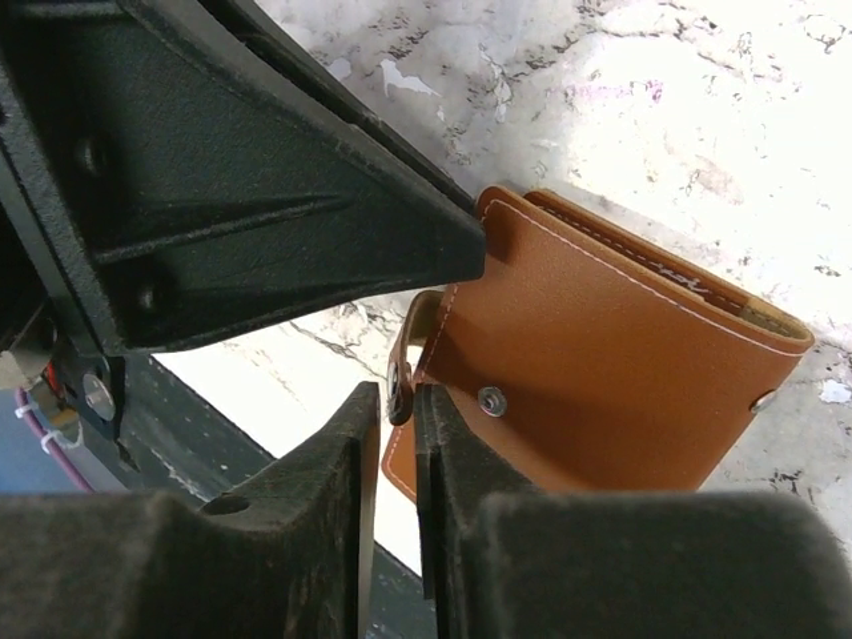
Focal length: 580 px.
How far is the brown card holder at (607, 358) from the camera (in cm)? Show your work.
Actual size ≈ 8.3 cm
Edge pixels: (410, 308), (715, 465)
Size in pixels = √((715 - 410)² + (465 - 308)²) = 343 px
Depth = focal length · actual size / size in pixels = 580 · 8.3 / 343 = 14.0 cm
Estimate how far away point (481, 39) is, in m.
0.141
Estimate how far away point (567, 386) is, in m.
0.139
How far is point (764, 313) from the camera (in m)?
0.123
